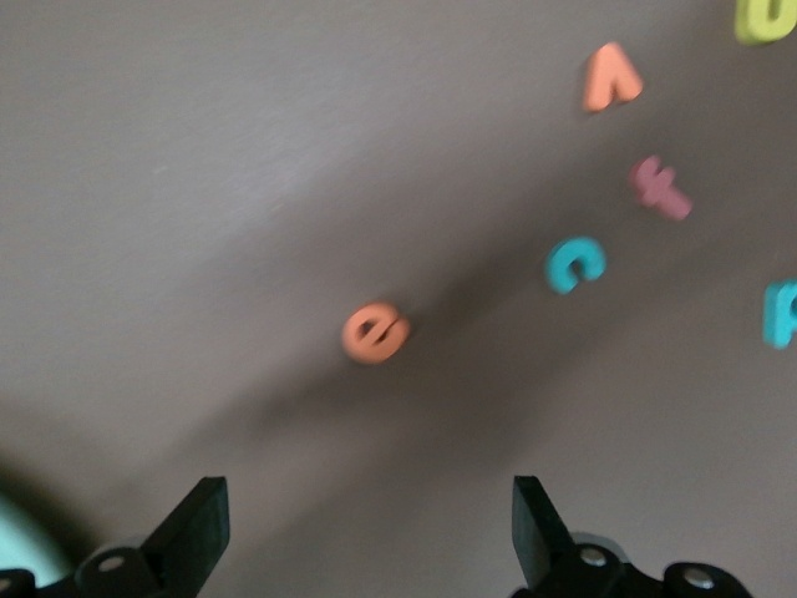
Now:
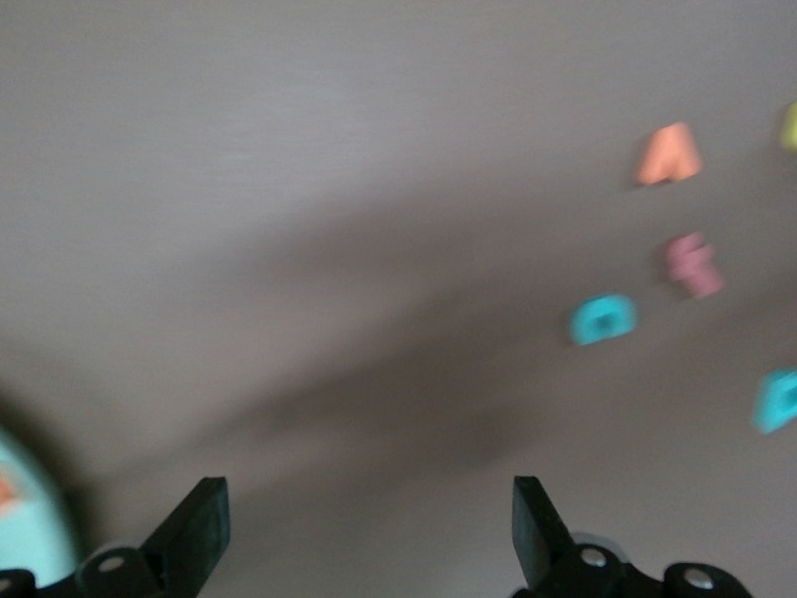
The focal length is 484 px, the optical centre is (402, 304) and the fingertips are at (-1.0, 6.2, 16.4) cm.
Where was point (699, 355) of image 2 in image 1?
[685, 283]
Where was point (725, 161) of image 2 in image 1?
[669, 72]
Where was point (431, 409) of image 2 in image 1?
[426, 390]
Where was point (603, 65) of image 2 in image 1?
out of view
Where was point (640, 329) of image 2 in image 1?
[618, 267]
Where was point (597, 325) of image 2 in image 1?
[573, 271]
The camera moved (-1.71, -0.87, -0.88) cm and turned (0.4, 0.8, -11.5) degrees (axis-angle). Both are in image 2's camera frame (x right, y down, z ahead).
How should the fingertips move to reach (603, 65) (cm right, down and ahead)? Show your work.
Match in image 1: out of view, so can't triangulate
Depth by eye: about 21.0 cm
Right of the camera: about 8.8 cm
Down from the camera: about -10.5 cm
From the fingertips = (right, down, depth) - fingertips = (8.8, -10.5, 21.0) - (-1.0, 6.2, 16.4) = (9.8, -16.7, 4.6) cm
If I closed now, would that point be between the fingertips? no
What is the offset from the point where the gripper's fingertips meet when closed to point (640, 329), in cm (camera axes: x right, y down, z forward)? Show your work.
Match in image 1: (618, 267)
Lens distortion: small
Corrected for the turn = (618, 267) rotated by (-0.4, -0.8, 11.5) degrees = (613, 313)
Parallax in x = 613 - 640 = -27 px
Pixels from centre = 613 - 402 = 211 px
Depth = (focal length * move right - pixels from centre * move ahead) / parallax = (484 * (-1.71) - 211 * (-0.88)) / (-27) = (-827.64 - (-185.68)) / (-27) = -641.96 / (-27) = 23.8 cm
Right of the camera = (x - centre x) * depth / focal length = (640 - 402) * 23.8 / 484 = 11.7 cm
Down from the camera = (y - centre y) * depth / focal length = (329 - 304) * 23.8 / 484 = 1.2 cm
From the fingertips = (right, down, depth) - fingertips = (11.7, 1.2, 23.8) - (-1.0, 6.2, 16.4) = (12.7, -5.0, 7.4) cm
If I closed now, would that point be between the fingertips? no
